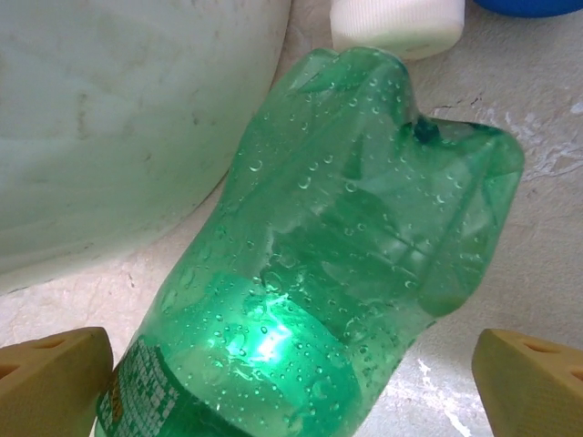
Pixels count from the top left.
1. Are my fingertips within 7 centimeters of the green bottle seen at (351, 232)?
Yes
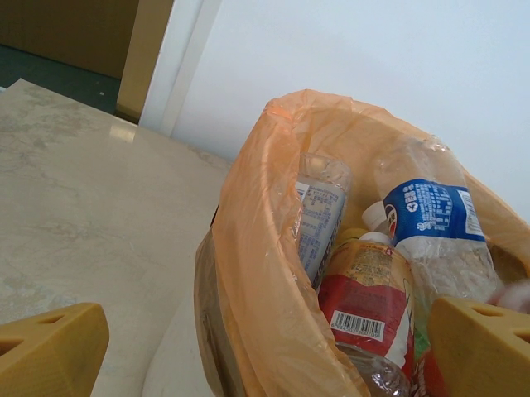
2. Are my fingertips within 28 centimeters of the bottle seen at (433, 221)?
Yes
